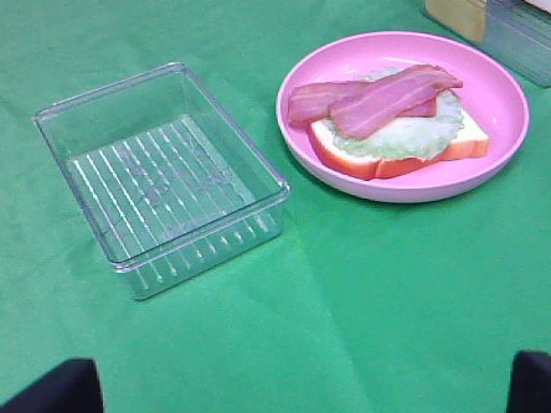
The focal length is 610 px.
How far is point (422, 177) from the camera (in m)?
0.493
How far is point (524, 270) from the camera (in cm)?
44.2
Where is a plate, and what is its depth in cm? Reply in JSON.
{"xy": [492, 96], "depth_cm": 54.6}
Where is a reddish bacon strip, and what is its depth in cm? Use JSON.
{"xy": [381, 102], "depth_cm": 51.6}
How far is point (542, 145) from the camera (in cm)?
52.6
